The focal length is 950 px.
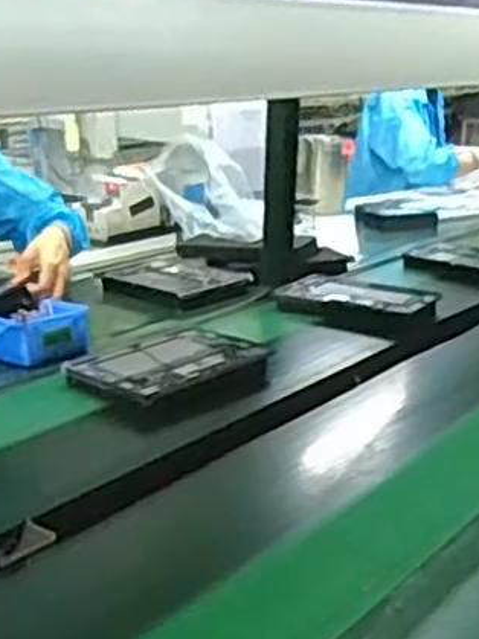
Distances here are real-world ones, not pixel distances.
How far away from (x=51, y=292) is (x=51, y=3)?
111.6 cm

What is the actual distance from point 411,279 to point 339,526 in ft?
3.41

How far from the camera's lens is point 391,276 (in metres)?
1.88

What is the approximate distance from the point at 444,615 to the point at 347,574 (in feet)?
0.29

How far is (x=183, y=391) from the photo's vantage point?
1206 mm

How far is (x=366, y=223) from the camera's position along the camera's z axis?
2468mm

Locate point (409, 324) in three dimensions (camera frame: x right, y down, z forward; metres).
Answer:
(0.276, 0.010, 1.550)

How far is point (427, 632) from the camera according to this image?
0.74 meters

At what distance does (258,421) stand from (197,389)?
119mm

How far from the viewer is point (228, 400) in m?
1.30

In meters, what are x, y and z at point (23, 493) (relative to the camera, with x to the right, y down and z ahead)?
(-0.328, 0.265, 1.428)

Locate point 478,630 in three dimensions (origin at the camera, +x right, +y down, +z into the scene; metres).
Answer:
(0.194, 0.253, 0.747)

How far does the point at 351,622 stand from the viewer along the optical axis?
2.402 feet

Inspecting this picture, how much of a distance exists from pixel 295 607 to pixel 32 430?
22.20 inches

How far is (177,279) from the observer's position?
169.3 centimetres

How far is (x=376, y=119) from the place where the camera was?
2.79 meters

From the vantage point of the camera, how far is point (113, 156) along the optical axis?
2153mm
